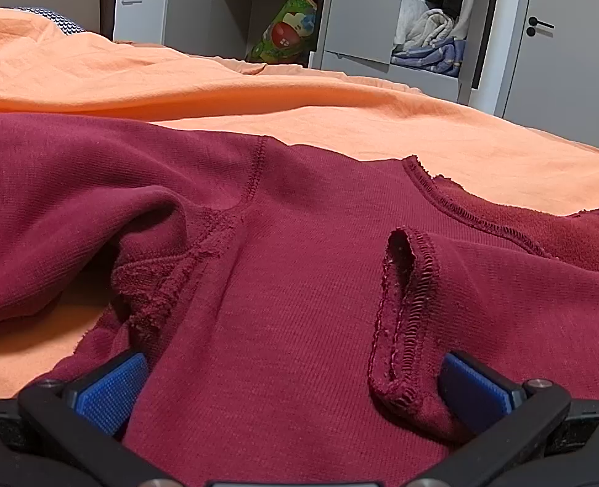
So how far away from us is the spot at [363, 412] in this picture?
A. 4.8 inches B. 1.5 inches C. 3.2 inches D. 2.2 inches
A
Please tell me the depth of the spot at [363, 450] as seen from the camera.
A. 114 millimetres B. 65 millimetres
A
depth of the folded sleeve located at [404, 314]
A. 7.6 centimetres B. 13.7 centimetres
B
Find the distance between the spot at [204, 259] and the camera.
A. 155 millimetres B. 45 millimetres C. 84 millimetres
A
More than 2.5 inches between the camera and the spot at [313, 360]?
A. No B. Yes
B
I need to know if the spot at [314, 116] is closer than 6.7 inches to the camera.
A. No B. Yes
A
